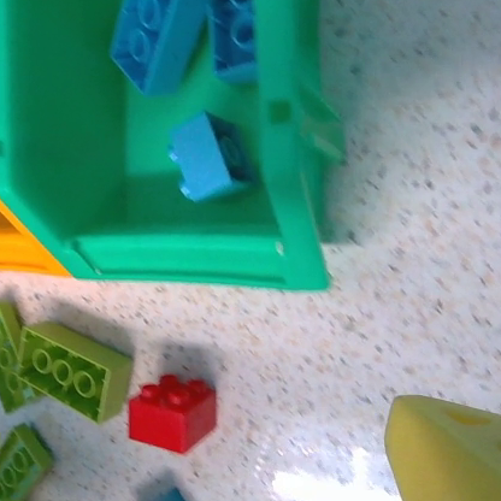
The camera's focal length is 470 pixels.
To point right at the light blue six-stud lego seen at (231, 11), I need to shift 1.8 centimeters right and 7.3 centimeters up.
Counting only the direction the gripper points, the light blue six-stud lego seen at (231, 11) is ahead of the jaw tips by 15.2 centimeters.
The distance separating the small red lego seen at (172, 413) from the fingertips is 12.1 centimeters.
